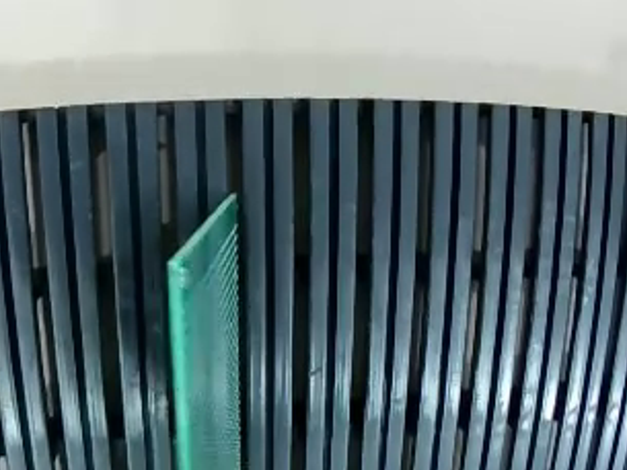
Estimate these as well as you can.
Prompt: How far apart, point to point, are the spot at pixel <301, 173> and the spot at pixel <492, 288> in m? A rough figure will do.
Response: 0.06

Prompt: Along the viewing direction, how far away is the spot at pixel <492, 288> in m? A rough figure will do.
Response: 0.19

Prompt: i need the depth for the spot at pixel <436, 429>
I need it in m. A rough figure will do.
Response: 0.20

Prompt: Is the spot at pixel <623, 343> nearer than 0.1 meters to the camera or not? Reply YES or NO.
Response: NO.

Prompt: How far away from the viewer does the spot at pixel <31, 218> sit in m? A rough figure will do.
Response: 0.17

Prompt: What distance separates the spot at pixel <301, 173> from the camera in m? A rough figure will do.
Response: 0.18

